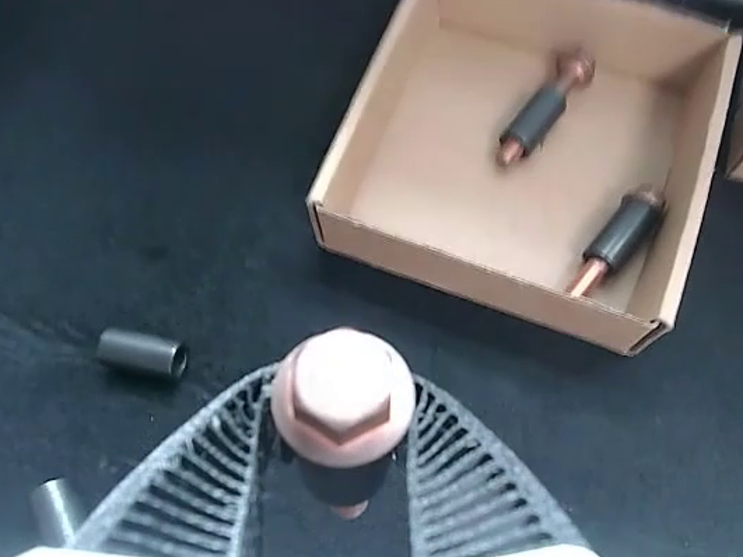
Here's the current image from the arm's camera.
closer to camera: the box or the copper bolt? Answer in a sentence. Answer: Of the box and the copper bolt, the one in front from the camera's view is the copper bolt.
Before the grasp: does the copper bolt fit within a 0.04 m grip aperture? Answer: yes
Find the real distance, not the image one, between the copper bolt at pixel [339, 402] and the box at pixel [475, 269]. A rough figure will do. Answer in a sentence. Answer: The distance from the copper bolt to the box is 0.16 m.
